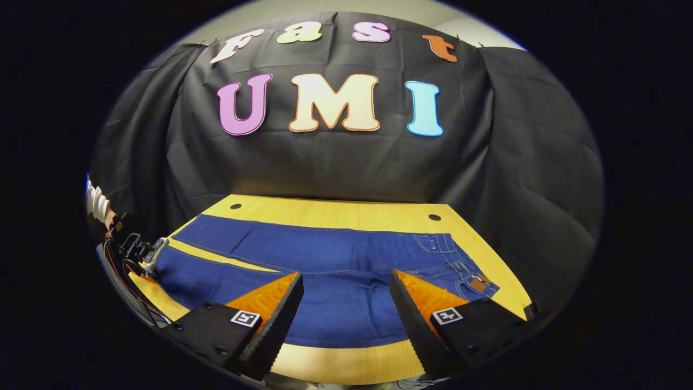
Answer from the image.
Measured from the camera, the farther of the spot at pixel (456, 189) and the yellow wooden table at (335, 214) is the spot at pixel (456, 189).
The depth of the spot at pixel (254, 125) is 21 inches.
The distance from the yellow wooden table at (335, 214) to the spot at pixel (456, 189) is 24 inches.
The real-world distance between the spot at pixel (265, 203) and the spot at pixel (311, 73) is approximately 24 inches.
